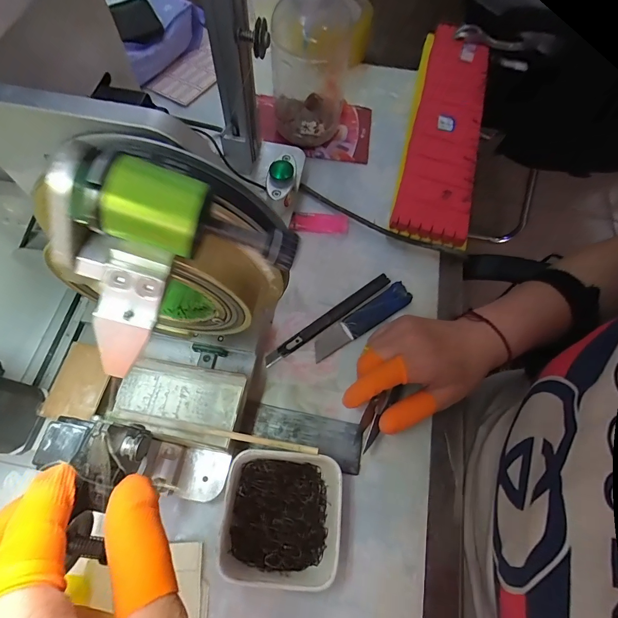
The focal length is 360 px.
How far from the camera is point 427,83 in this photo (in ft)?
1.363

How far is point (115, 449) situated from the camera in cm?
15.3

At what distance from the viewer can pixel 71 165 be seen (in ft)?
0.338

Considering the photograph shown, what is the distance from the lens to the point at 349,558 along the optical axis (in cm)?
25.9

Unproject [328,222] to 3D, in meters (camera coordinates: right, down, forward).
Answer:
(0.021, -0.090, 0.372)

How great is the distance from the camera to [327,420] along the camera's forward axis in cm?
29.5

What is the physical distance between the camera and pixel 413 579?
25.6 centimetres

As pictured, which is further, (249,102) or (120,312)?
(249,102)

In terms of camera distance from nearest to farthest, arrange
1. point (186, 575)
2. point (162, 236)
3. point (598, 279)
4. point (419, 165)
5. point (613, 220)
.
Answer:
point (162, 236) → point (186, 575) → point (598, 279) → point (419, 165) → point (613, 220)

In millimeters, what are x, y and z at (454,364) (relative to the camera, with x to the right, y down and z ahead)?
(111, 42, 271)

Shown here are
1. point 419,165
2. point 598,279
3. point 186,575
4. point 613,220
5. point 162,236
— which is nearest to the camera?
point 162,236

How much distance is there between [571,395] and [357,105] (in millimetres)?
388

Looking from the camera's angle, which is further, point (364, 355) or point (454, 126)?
point (454, 126)

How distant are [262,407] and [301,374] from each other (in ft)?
0.140

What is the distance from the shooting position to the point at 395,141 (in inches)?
17.15

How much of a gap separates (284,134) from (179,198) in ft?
1.082

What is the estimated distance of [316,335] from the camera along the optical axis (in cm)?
32.3

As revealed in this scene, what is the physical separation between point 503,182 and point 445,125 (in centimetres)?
84.5

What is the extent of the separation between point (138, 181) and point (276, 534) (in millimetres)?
236

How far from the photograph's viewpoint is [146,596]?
0.378ft

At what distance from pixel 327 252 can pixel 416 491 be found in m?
0.226

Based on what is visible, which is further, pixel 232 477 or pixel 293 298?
pixel 293 298

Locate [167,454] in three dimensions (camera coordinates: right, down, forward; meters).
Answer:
(-0.101, 0.103, 0.254)
